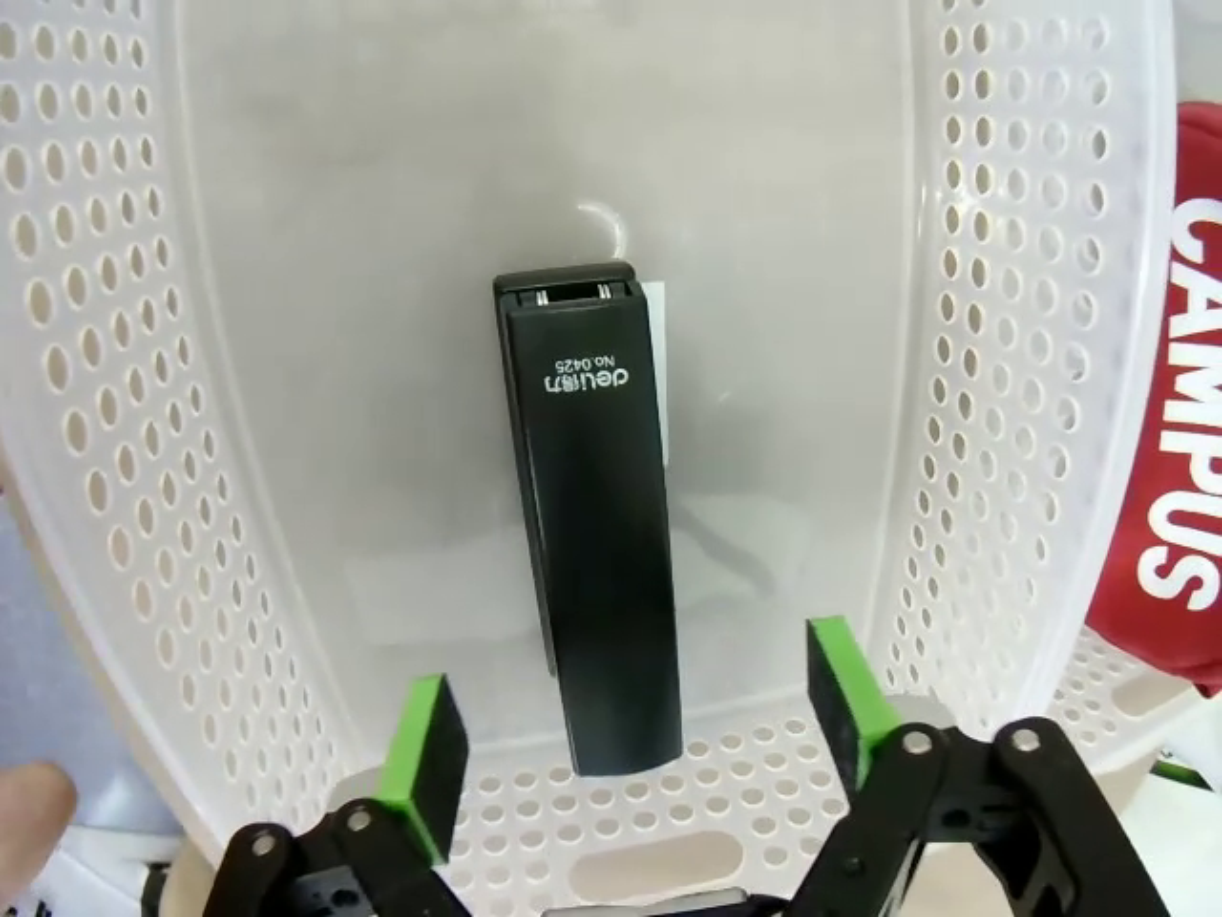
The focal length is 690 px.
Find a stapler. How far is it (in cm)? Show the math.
Pixel: (587, 556)
Endpoints: (528, 529), (666, 511)
Size in the image = √((666 − 528)² + (529 − 511)²) = 139 px
Real size ≈ 2.8 cm
Depth = focal length × real size ÷ size in the image = 690 × 2.8 ÷ 139 = 13.9 cm
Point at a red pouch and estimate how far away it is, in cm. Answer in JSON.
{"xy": [1184, 404], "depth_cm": 17.6}
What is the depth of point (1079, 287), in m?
0.123
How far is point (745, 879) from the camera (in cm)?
18.0
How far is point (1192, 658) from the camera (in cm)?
19.0
